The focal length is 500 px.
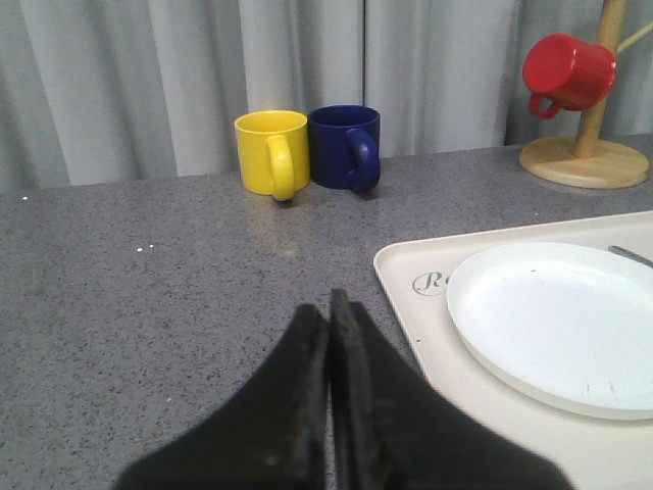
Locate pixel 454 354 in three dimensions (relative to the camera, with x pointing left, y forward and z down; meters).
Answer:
(-0.091, 0.362, 0.095)

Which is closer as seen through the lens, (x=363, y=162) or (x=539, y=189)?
(x=363, y=162)

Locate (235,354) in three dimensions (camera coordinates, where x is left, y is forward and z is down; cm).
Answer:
(6.8, 36.9, 9.7)

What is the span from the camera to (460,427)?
68mm

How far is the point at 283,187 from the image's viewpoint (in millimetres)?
555

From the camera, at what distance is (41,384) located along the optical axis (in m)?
0.353

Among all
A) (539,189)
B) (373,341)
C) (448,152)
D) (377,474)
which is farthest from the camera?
(448,152)

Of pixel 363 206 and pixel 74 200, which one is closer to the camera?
pixel 363 206

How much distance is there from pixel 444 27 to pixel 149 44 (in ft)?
1.190

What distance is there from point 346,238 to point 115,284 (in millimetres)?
222

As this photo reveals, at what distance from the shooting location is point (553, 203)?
555 mm

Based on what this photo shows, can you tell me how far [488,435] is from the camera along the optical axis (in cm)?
6.6

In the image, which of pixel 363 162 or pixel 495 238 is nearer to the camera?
pixel 495 238

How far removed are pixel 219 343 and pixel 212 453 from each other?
13.10 inches

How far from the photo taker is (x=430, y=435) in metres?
0.066

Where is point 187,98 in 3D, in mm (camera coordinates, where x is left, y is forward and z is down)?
(174, 623, -153)

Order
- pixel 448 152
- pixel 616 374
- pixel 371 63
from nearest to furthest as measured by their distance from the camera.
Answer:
pixel 616 374 → pixel 371 63 → pixel 448 152

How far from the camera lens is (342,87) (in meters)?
0.642

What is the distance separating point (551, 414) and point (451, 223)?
0.813 feet

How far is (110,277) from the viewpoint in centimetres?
46.6

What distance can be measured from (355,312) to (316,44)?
571mm

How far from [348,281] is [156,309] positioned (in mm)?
165

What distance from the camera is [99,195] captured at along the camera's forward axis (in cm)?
62.6
